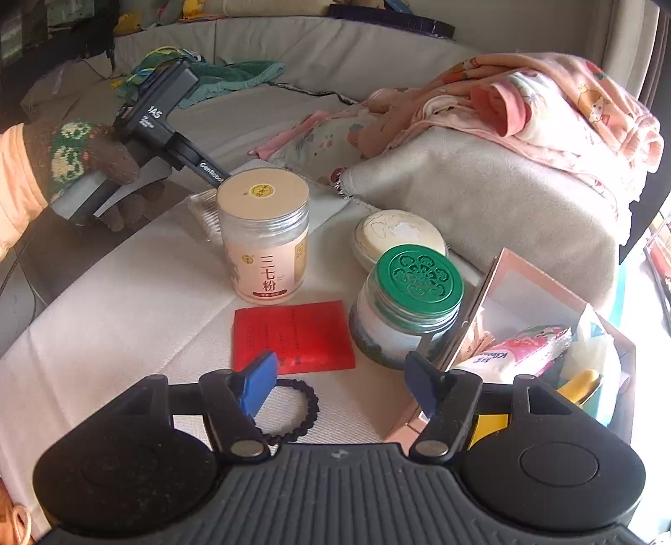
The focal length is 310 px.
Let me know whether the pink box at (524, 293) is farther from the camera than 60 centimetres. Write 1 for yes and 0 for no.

0

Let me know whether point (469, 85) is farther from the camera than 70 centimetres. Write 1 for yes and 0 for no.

0

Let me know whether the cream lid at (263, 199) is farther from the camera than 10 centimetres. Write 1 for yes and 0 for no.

1

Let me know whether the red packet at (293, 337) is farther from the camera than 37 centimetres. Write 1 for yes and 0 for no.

0

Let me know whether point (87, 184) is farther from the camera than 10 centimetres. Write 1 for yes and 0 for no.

1

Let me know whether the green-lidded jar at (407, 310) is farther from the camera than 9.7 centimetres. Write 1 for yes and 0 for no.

1

